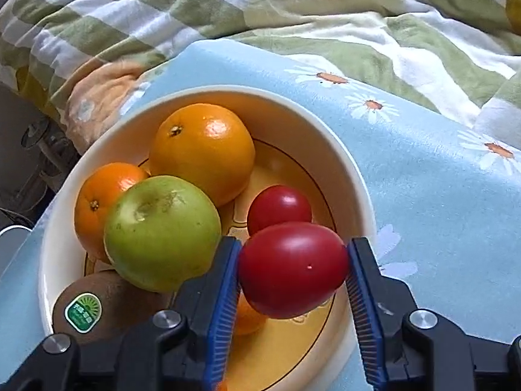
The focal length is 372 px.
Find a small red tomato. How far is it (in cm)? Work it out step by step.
Pixel: (278, 208)
Opposite edges: (247, 214), (307, 200)
Apparent span = sqrt((307 - 247)^2 + (214 - 200)^2) = 62 px
True span: about 3.0 cm
Depth = focal length * true span / apparent span = 372 * 3.0 / 62 = 18.0 cm
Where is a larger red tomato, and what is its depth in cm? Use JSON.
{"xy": [294, 269], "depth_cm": 10.1}
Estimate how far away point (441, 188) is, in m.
0.192
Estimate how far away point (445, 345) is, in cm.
6.5
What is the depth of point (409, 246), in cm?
18.2
